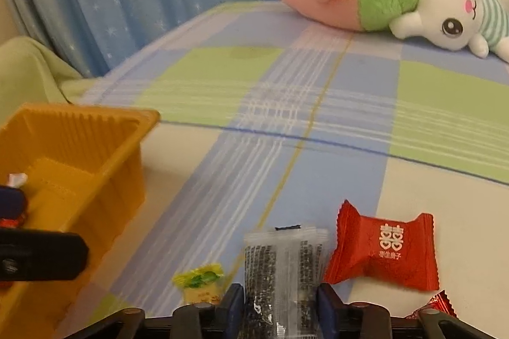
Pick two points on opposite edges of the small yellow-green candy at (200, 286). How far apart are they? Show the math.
Physical size ≈ 2.8 cm
Edges: (181, 293), (226, 279)
Size in the image = √((226 − 181)² + (293 − 279)²) = 47 px
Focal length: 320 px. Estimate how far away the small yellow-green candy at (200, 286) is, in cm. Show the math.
Depth = focal length × physical size ÷ size in the image = 320 × 2.8 ÷ 47 = 19.1 cm
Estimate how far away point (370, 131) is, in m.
0.258
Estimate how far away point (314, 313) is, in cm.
13.3
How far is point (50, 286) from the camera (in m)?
0.158
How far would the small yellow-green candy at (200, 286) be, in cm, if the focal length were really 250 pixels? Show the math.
Depth = focal length × physical size ÷ size in the image = 250 × 2.8 ÷ 47 = 14.9 cm
